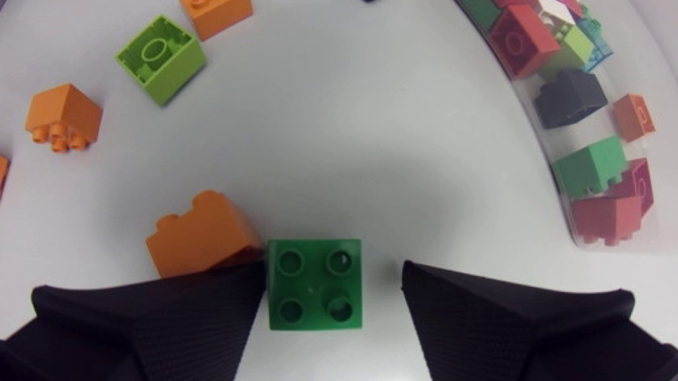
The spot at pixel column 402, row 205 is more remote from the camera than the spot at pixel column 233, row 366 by 1.8 inches.
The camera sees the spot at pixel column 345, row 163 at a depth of 5.0 inches.
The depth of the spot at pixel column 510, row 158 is 5.4 inches.
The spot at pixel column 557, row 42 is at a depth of 3.9 inches.
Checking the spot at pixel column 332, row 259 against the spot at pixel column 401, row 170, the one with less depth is the spot at pixel column 332, row 259.
